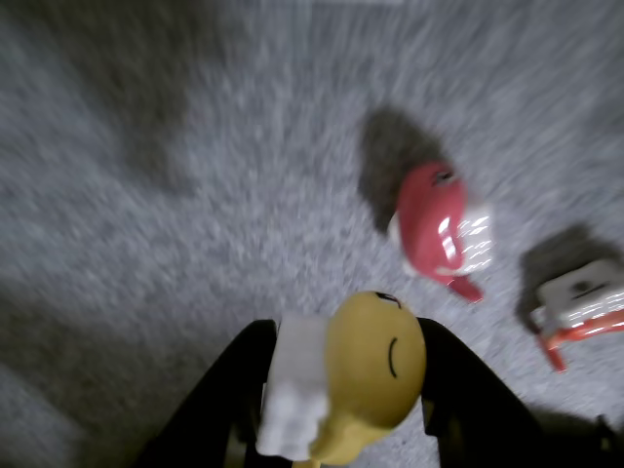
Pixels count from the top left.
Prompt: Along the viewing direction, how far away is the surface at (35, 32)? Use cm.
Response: Maybe 11.2 centimetres.

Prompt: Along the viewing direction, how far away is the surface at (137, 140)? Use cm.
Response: Maybe 13.7 centimetres.

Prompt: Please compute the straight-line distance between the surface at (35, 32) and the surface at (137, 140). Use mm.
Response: Roughly 65 millimetres in a straight line.

